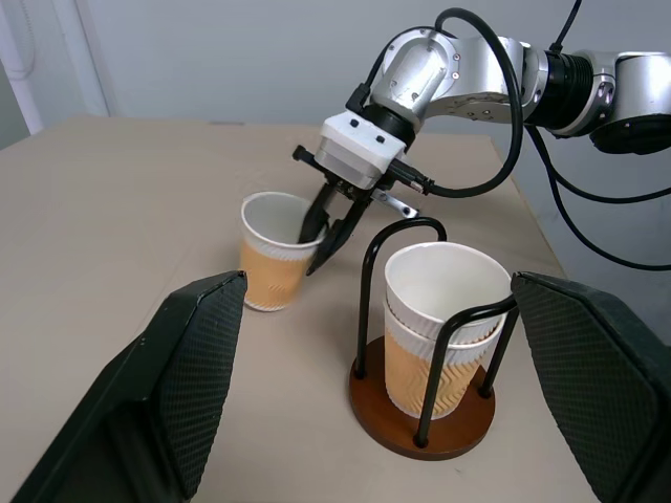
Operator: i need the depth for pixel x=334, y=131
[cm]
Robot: 26.5 cm
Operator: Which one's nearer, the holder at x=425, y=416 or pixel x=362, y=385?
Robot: the holder at x=425, y=416
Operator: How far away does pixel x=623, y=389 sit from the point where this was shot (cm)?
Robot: 6.4 cm
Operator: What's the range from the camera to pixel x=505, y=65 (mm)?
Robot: 284 mm
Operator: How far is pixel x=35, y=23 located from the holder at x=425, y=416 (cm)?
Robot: 100.3 cm
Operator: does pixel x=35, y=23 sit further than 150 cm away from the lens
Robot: no
